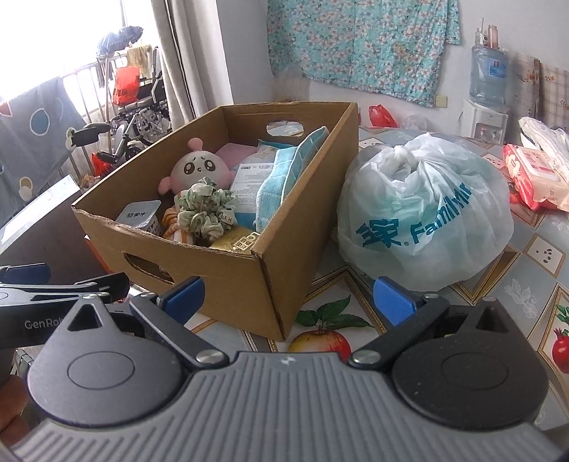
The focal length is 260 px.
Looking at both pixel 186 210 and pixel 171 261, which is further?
pixel 186 210

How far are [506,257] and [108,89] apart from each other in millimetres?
2546

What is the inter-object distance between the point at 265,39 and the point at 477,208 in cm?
200.7

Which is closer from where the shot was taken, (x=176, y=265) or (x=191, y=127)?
(x=176, y=265)

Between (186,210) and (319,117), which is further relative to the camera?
(319,117)

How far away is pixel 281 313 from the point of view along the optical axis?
0.686ft

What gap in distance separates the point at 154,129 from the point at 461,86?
217.7 cm

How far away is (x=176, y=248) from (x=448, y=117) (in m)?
1.996

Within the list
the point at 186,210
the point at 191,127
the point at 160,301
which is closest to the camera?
the point at 160,301

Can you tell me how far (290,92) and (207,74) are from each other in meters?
0.715

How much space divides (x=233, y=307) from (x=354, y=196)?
160 mm

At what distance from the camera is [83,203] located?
0.950ft

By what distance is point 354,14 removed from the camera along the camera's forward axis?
1373 millimetres

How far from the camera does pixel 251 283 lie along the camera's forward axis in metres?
0.184

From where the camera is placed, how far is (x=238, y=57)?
4.781 ft

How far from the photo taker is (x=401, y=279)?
0.744 feet

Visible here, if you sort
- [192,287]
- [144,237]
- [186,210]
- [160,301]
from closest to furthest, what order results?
[160,301] → [192,287] → [144,237] → [186,210]

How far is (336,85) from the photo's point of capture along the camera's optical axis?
1.749 meters

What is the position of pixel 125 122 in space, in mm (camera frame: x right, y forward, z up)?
(-1155, 1545, 698)

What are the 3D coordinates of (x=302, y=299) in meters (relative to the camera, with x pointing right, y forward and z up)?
(0.014, 0.258, -0.079)

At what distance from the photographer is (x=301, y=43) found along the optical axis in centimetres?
162.7

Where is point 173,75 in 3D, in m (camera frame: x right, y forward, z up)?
(-0.716, 1.366, 0.902)

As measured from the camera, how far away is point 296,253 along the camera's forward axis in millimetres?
226
